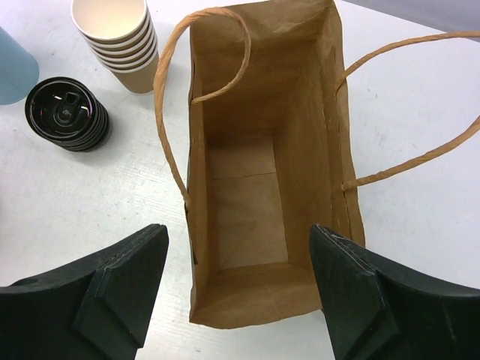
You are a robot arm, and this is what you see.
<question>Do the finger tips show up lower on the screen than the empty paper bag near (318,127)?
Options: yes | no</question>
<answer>yes</answer>
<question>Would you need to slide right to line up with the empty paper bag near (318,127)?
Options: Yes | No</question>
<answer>Yes</answer>
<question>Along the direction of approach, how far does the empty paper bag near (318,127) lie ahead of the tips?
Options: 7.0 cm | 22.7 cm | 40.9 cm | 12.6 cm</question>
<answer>12.6 cm</answer>
